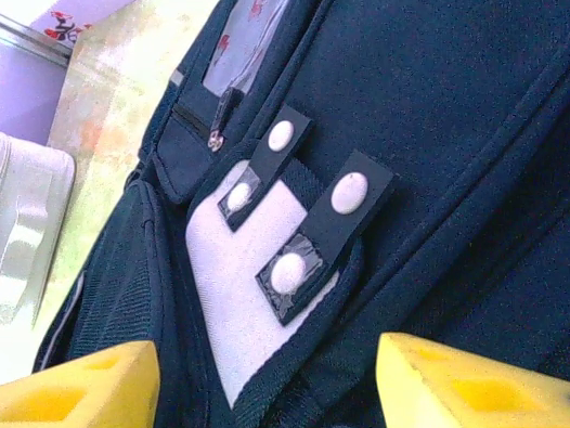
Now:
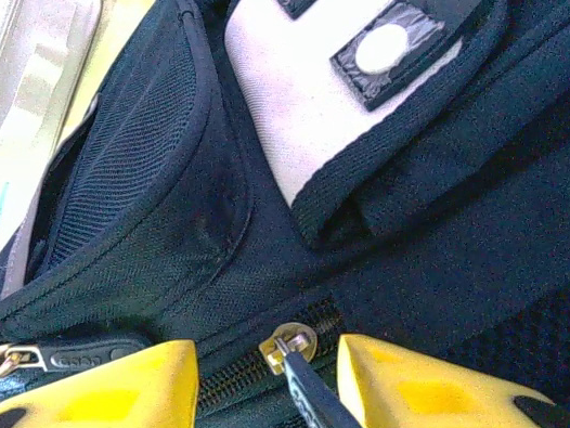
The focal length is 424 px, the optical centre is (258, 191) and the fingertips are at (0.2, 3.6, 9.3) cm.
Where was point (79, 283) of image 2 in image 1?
out of view
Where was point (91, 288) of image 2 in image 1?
out of view
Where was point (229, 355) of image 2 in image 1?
out of view
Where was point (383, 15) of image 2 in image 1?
[288, 243]
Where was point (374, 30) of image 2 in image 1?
[283, 256]
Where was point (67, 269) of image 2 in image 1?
out of view
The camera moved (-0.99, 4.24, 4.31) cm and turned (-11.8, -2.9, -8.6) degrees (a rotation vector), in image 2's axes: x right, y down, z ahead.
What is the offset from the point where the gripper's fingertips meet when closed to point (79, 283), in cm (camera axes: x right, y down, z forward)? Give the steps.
Same point in image 1: out of view, so can't triangulate
Depth by eye ≈ 10.7 cm
Right of the camera = (x − centre x) × depth / focal length = (79 − 258) × 10.7 / 424 = -4.5 cm
Down from the camera = (y − centre y) × depth / focal length = (283 − 191) × 10.7 / 424 = 2.3 cm
From the fingertips = (right, down, depth) − fingertips = (-4.5, 2.3, 10.7) − (0.2, 3.6, 9.3) = (-4.7, -1.3, 1.4) cm
If I closed now, would that point be between the fingertips? no
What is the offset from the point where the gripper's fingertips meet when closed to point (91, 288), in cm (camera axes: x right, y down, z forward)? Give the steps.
Same point in image 1: out of view, so can't triangulate
Depth by eye ≈ 10.9 cm
Right of the camera = (x − centre x) × depth / focal length = (91 − 258) × 10.9 / 424 = -4.3 cm
Down from the camera = (y − centre y) × depth / focal length = (288 − 191) × 10.9 / 424 = 2.5 cm
From the fingertips = (right, down, depth) − fingertips = (-4.3, 2.5, 10.9) − (0.2, 3.6, 9.3) = (-4.5, -1.1, 1.6) cm
If I closed now, would that point be between the fingertips? no
